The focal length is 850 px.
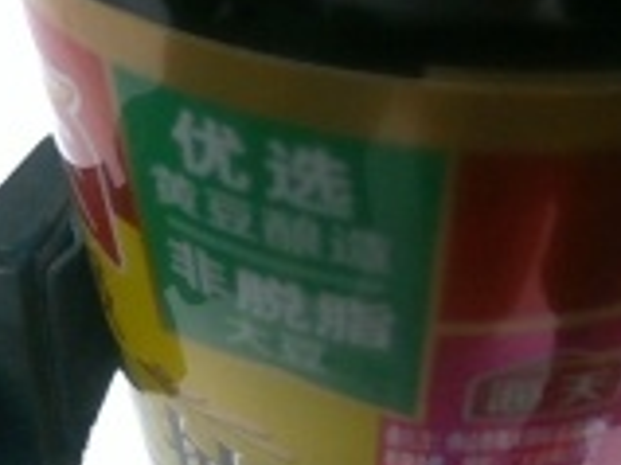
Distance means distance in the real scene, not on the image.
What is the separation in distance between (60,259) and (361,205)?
3.7 cm

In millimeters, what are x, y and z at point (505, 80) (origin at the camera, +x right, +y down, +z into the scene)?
(10, -8, 43)

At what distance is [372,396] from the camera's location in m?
0.061

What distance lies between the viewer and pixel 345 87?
4.4 cm

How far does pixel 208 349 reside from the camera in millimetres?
64

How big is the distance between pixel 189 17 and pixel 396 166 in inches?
0.55

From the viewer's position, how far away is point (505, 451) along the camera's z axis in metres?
0.065

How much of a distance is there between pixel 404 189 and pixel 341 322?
0.012 meters

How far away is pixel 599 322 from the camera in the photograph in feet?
0.184

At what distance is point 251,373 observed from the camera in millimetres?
64

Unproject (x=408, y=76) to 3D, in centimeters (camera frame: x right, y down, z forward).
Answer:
(0.5, -0.8, 4.3)

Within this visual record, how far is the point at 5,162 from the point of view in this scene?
230 millimetres

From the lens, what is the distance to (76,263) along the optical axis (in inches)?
3.09

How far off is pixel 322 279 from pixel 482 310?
10 millimetres

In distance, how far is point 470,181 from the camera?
0.155 feet

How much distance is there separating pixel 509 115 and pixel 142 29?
0.021 meters

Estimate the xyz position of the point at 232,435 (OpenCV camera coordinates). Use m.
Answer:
(-0.006, 0.016, 0.071)
